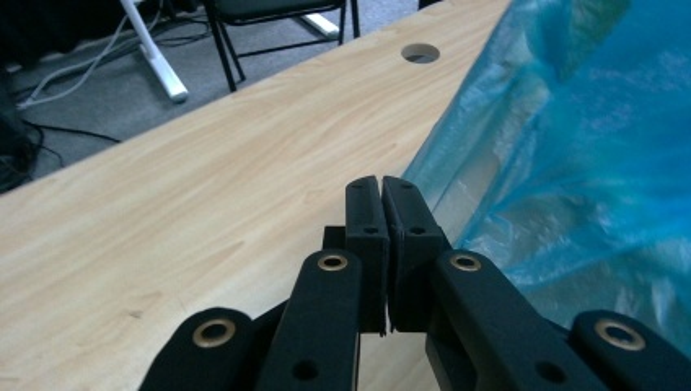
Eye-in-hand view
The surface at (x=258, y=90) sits 0.429 m from the camera.
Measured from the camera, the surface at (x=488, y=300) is 0.063 m away.
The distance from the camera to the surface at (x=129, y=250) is 0.298 m.
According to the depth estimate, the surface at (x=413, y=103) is 0.399 m from the camera.
